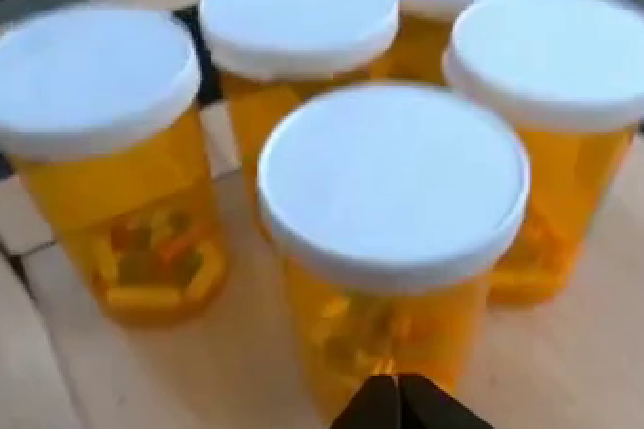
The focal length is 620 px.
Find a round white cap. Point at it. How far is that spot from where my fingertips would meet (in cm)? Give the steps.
Where the fingertips would meet: at (406, 397), depth ≈ 10.9 cm
Round white cap: at (298, 12), depth ≈ 13.4 cm
Ahead = object depth − fingertip depth = 13.4 − 10.9 = 2.5 cm
Right of the fingertips ≈ -2.1 cm
Down from the fingertips ≈ -7.9 cm
Total distance = √(ahead² + right² + down²) = √(2.5² + (-2.1)² + (-7.9)²) = 8.5 cm
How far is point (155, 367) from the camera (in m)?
0.154
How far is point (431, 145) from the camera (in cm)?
10.5
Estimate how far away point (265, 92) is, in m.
0.131
